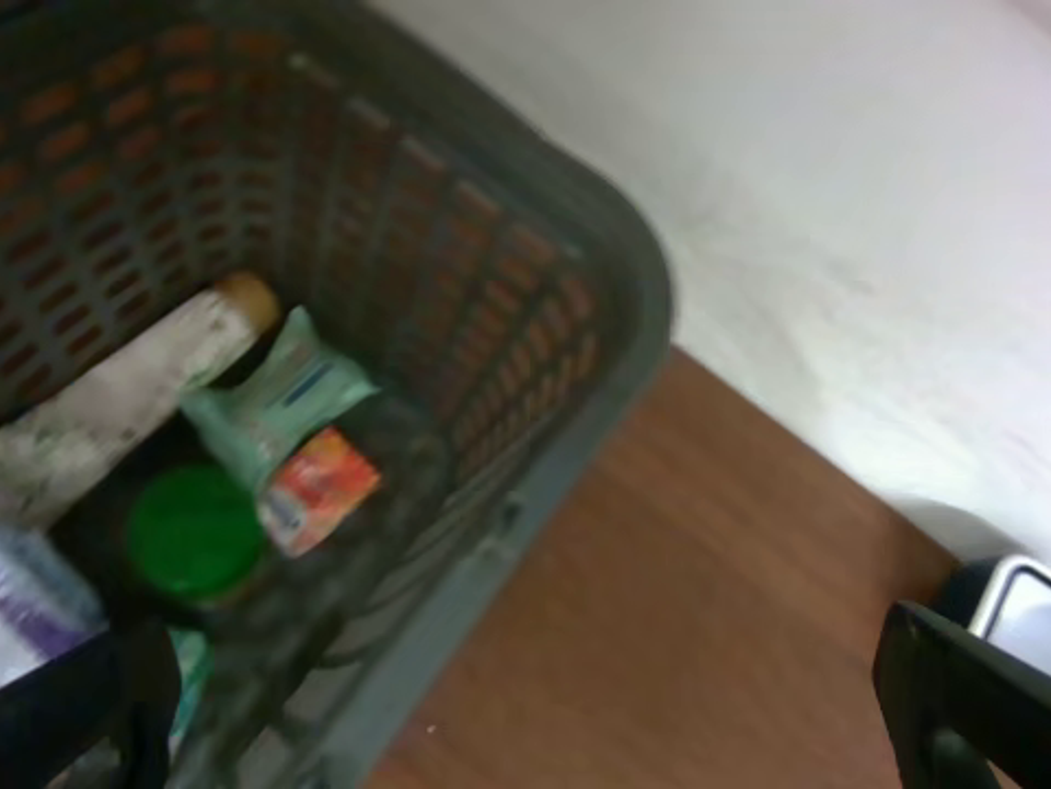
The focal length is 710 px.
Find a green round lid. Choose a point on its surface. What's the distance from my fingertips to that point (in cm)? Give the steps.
Where the fingertips would meet: pixel (524, 647), depth ≈ 9.5 cm
Green round lid: pixel (195, 540), depth ≈ 37.1 cm
Forward = object depth − fingertip depth = 37.1 − 9.5 = 27.6 cm
Right of the fingertips ≈ -17.5 cm
Down from the fingertips ≈ 4.2 cm
Straight-line distance = √(forward² + right² + down²) = √(27.6² + (-17.5)² + 4.2²) = 32.9 cm
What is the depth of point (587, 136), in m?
0.563
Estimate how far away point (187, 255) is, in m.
0.454
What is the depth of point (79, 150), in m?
0.339
